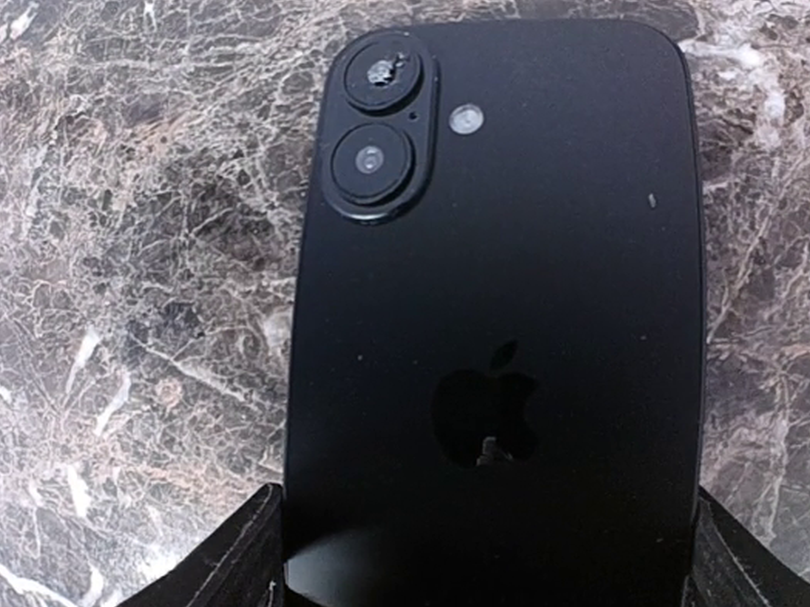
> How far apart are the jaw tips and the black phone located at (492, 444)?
0.021 m
